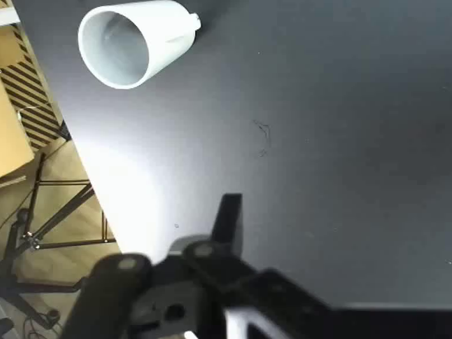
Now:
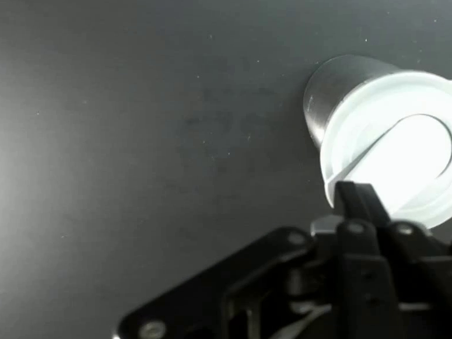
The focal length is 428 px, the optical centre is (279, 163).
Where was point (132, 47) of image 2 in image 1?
[382, 73]
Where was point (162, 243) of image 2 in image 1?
[418, 225]
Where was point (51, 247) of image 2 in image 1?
[326, 235]
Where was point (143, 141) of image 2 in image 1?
[397, 147]
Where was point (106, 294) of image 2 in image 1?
[373, 267]
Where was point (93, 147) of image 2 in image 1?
[354, 158]
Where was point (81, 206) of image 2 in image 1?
[347, 203]
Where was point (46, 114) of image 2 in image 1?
[314, 138]
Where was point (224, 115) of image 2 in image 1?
out of view
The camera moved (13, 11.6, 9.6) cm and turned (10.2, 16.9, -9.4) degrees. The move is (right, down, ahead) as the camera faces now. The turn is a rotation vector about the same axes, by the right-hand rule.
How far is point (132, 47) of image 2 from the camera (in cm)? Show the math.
In image 1: (382, 73)
Lens distortion: small
With the camera's turn undone = (382, 73) rotated by (-10.2, -16.9, 9.4) degrees = (260, 159)
Disparity in x = 260 - 132 = 128 px
Pixels from centre = 260 - 279 = -19 px
Depth = (focal length × move right - pixels from centre × move ahead) / disparity = (428 × 13 - (-19) × 9.6) / 128 = (5564 - (-182.4)) / 128 = 5746.4 / 128 = 44.9 cm
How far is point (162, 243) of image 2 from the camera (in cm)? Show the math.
In image 1: (418, 225)
Lens distortion: small
With the camera's turn undone = (418, 225) rotated by (-10.2, -16.9, 9.4) degrees = (272, 313)
Disparity in x = 272 - 162 = 110 px
Pixels from centre = 272 - 279 = -7 px
Depth = (focal length × move right - pixels from centre × move ahead) / disparity = (428 × 13 - (-7) × 9.6) / 110 = (5564 - (-67.2)) / 110 = 5631.2 / 110 = 51.2 cm
